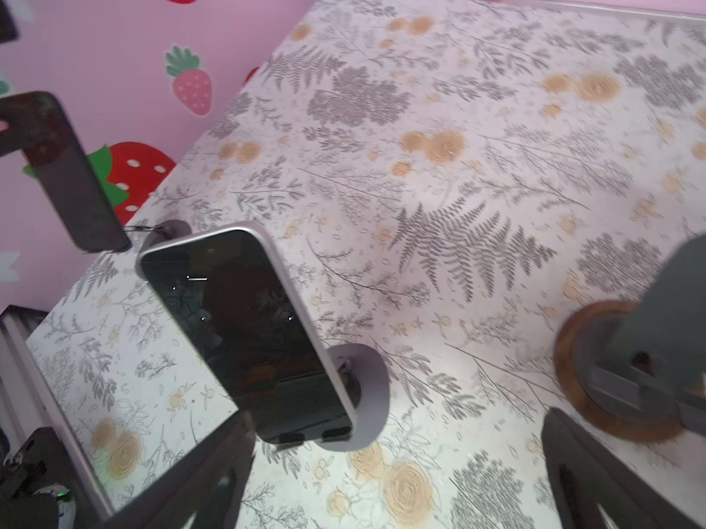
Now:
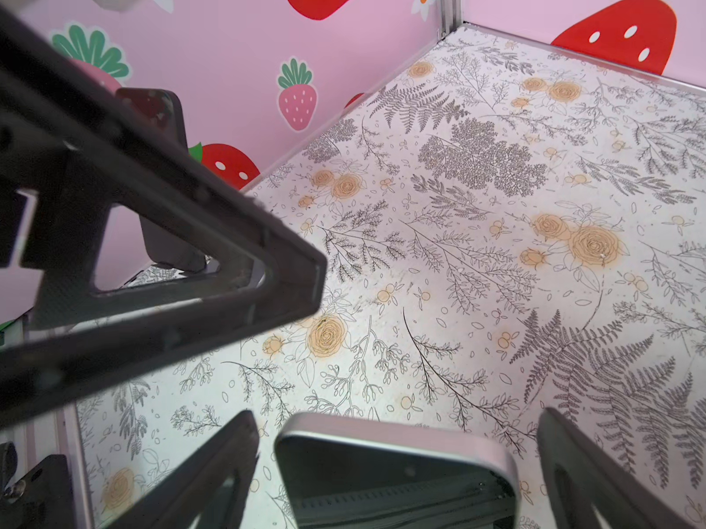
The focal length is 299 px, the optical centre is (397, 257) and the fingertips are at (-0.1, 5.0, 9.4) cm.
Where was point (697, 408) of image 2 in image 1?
[512, 239]
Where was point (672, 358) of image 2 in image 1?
[497, 211]
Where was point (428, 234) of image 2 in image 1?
[321, 173]
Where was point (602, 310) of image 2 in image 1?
[451, 192]
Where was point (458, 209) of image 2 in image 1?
[342, 147]
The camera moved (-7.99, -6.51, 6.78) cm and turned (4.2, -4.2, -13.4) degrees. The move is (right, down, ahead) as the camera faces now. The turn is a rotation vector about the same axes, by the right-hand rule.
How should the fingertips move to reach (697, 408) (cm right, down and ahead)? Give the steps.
Match in image 1: (512, 239)
Lens distortion: small
Corrected for the turn = (512, 239) rotated by (-4.2, 4.2, 13.4) degrees = (536, 291)
Shift in x = 536 − 697 = -161 px
Pixels from centre = 536 − 397 = 139 px
Depth = (focal length × move right − pixels from centre × move ahead) ÷ shift = (299 × (-7.99) − 139 × 6.78) ÷ (-161) = (-2389.01 − 942.42) ÷ (-161) = -3331.43 ÷ (-161) = 20.7 cm
Right of the camera ≈ 20.9 cm
Down from the camera ≈ 9.8 cm
From the fingertips = (right, down, depth) − fingertips = (20.9, 9.8, 20.7) − (-0.1, 5.0, 9.4) = (21.0, 4.8, 11.3) cm
Between the fingers? no
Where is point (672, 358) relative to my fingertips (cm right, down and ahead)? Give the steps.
Match in image 1: (497, 211)
Lens distortion: small
Corrected for the turn = (497, 211) rotated by (-4.2, 4.2, 13.4) degrees = (527, 260)
Shift in x = 527 − 672 = -145 px
Pixels from centre = 527 − 397 = 130 px
Depth = (focal length × move right − pixels from centre × move ahead) ÷ shift = (299 × (-7.99) − 130 × 6.78) ÷ (-145) = (-2389.01 − 881.4) ÷ (-145) = -3270.41 ÷ (-145) = 22.6 cm
Right of the camera ≈ 20.9 cm
Down from the camera ≈ 7.1 cm
From the fingertips = (right, down, depth) − fingertips = (20.9, 7.1, 22.6) − (-0.1, 5.0, 9.4) = (21.0, 2.1, 13.2) cm
Between the fingers? no
